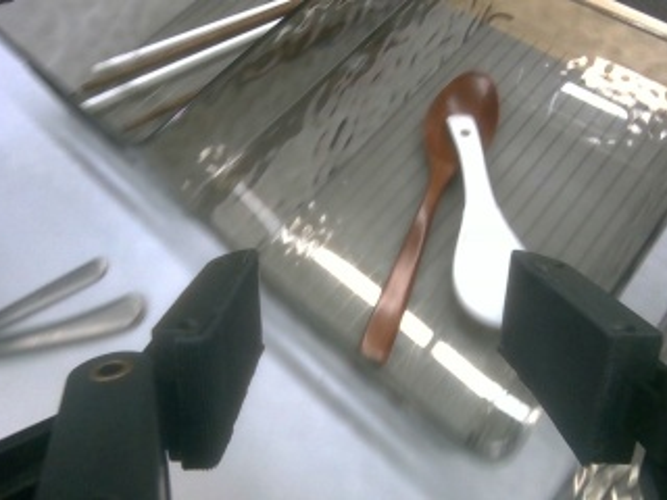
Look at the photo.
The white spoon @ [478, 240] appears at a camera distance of 23 cm.
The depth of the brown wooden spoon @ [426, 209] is 25 cm.
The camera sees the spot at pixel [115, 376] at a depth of 7 cm.
